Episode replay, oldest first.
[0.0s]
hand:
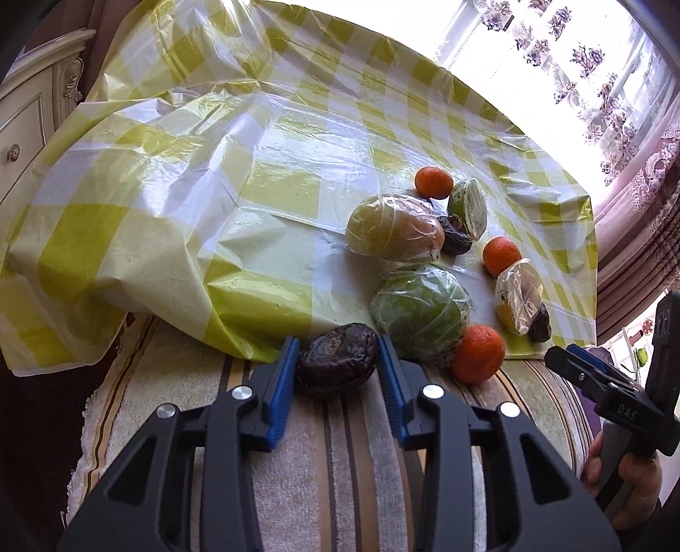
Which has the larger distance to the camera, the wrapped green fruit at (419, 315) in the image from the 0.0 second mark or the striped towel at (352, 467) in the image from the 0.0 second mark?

wrapped green fruit

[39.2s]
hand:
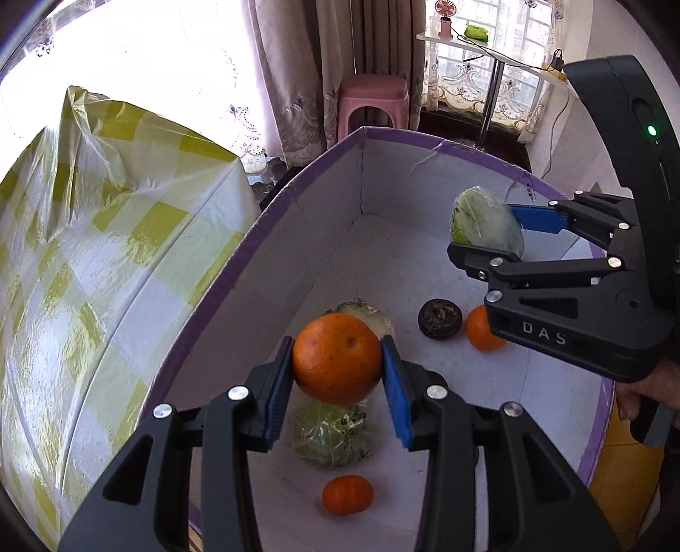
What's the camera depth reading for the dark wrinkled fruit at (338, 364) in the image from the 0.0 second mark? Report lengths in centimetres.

10.0

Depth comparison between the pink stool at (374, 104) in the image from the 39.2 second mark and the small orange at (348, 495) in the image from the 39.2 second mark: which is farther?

pink stool

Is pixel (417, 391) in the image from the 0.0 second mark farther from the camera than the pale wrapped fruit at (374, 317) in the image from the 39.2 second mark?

No

